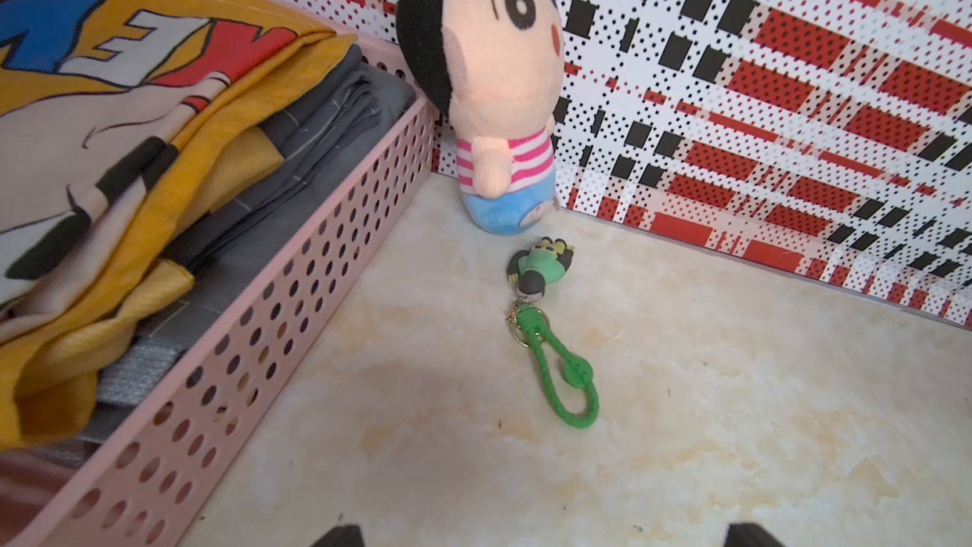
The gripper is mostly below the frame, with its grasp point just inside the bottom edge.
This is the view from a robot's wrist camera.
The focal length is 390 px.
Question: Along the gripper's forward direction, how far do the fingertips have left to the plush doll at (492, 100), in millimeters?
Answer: 208 millimeters

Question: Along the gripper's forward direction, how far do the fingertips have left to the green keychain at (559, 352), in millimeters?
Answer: 177 millimeters

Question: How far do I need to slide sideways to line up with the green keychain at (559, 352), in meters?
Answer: 0.012 meters to the right

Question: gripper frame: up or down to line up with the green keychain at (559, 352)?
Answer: Down

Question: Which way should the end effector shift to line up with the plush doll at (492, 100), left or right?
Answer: Left

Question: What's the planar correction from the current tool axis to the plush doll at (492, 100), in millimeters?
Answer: 31 millimeters to the left and 94 millimeters up

